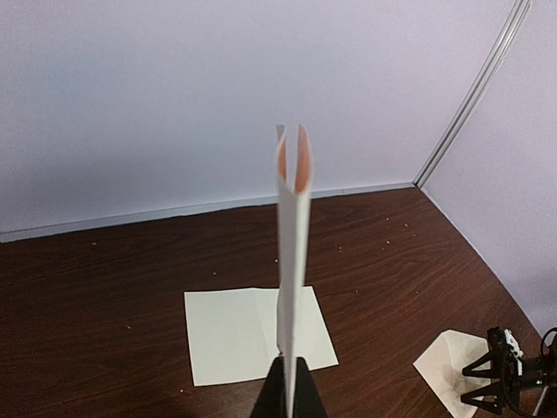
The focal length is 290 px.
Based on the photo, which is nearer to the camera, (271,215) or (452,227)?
(271,215)

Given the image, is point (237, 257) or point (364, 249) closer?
point (237, 257)

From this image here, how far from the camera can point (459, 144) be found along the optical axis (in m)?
0.80

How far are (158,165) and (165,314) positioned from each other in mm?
236

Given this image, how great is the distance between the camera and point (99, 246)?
1.327ft

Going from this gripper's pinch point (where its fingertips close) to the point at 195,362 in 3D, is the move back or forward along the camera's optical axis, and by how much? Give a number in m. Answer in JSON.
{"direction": "forward", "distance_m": 0.242}

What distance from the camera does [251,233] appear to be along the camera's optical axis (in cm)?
52.9

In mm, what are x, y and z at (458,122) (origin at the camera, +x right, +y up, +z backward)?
(531, 294, -767)

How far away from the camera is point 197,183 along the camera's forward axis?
51.1 centimetres

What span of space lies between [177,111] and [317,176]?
0.36 metres

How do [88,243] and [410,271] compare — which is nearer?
[88,243]

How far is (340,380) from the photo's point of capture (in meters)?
0.37

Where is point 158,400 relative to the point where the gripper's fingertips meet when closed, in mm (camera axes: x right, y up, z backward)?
(-154, -166, -191)

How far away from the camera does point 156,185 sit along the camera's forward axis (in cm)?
46.6

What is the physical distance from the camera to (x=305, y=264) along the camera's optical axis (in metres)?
0.52

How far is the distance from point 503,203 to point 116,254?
95.4cm

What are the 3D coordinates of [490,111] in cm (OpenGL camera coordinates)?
(60.5, 31.6, -68.6)

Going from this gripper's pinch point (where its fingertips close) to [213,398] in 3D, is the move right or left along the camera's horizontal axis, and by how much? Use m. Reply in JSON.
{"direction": "left", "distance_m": 0.090}

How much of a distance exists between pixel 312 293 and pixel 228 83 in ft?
1.18

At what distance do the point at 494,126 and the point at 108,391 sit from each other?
1042 millimetres

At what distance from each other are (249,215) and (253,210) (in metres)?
0.02

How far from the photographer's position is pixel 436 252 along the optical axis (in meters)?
0.67

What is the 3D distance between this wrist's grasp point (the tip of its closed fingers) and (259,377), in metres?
0.30

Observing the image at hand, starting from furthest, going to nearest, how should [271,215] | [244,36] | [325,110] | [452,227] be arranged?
[452,227] > [271,215] > [325,110] > [244,36]

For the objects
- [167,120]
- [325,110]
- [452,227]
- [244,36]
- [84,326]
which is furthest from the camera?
[452,227]

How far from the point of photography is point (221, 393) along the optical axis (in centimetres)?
31.7

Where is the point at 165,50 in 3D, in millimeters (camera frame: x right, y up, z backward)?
(-159, 222, -323)
